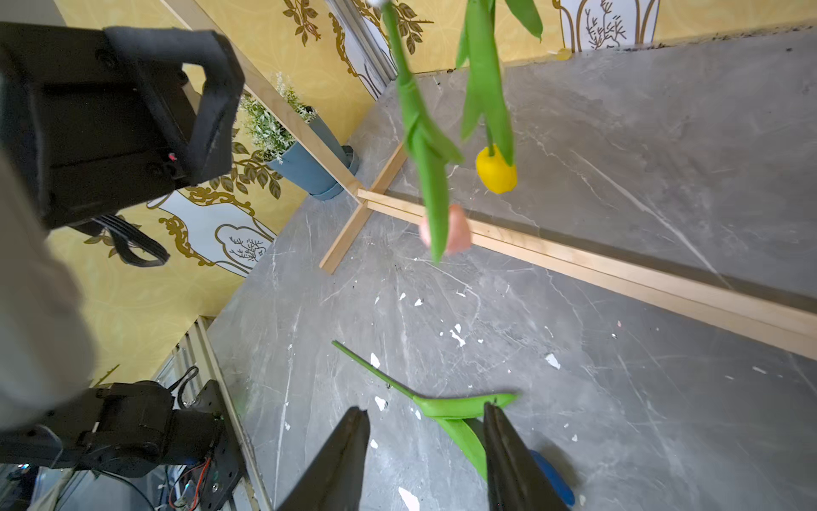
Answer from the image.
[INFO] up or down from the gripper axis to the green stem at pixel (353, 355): down
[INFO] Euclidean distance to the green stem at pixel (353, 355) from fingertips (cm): 31
